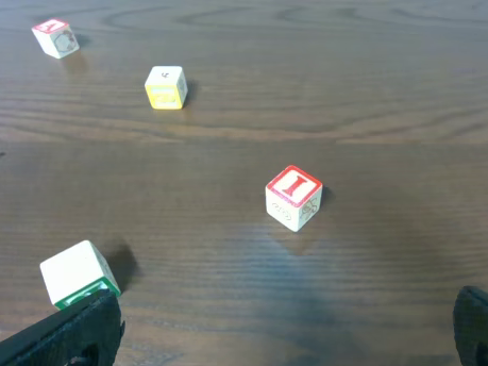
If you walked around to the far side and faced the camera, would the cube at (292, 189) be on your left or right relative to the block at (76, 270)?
left
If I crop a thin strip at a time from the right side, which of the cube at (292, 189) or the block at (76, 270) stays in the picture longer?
the block
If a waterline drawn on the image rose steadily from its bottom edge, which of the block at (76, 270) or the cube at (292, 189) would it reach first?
the block
